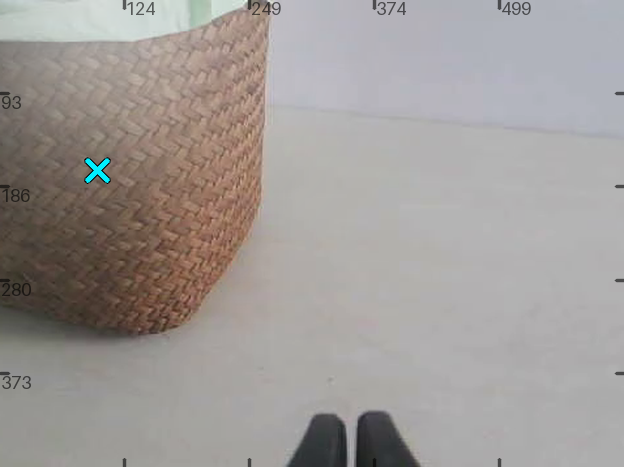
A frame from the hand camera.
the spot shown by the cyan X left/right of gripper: left
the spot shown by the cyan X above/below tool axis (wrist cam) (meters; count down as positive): -0.019
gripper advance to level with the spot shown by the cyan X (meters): 0.193
